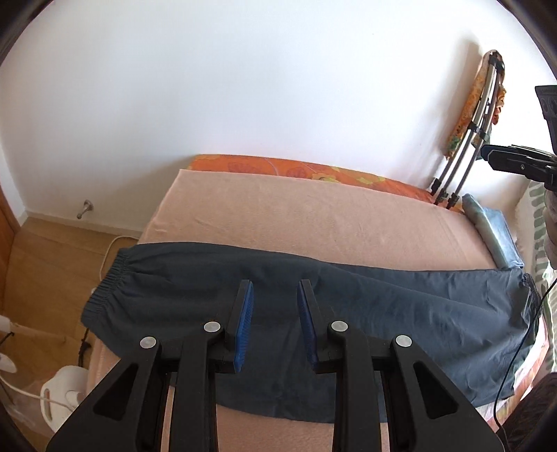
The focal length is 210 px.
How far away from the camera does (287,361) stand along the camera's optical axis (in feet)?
0.554

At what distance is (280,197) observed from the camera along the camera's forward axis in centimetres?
35.6

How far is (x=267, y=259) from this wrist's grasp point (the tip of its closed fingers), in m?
0.108

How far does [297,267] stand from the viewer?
0.774 feet

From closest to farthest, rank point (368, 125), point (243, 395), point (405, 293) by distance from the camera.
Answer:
1. point (243, 395)
2. point (405, 293)
3. point (368, 125)

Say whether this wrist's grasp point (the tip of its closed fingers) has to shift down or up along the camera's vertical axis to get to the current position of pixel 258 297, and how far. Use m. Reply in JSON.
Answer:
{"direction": "down", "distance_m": 0.036}

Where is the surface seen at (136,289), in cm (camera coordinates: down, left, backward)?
(6.7, 15.1, -19.0)

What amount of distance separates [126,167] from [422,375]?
0.661 metres

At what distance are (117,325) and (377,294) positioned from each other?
0.964 feet

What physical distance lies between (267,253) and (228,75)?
0.344 meters

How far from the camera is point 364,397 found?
41 mm

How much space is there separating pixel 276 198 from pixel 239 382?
0.917 feet

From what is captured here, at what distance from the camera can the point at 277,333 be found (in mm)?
188

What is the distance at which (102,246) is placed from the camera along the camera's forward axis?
0.603 metres

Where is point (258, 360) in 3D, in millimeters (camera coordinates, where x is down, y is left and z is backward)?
(120, 15, -166)

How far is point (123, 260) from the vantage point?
20.9 cm

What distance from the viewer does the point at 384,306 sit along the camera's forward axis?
217 millimetres

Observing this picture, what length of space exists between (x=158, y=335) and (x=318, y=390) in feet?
0.520

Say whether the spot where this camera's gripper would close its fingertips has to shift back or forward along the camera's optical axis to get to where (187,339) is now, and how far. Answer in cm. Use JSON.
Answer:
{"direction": "back", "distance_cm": 6.5}

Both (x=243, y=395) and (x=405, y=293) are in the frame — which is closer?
(x=243, y=395)

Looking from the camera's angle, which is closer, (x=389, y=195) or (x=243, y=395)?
(x=243, y=395)

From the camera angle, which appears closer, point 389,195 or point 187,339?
point 187,339

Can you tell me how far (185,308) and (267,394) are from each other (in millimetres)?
115

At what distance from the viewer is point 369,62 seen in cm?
28.9

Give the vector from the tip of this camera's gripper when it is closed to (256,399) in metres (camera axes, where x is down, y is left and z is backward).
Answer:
(0.115, 0.016, -0.011)

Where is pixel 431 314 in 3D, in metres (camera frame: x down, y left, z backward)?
(0.114, -0.206, -0.208)

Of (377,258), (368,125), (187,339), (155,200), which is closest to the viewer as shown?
(187,339)
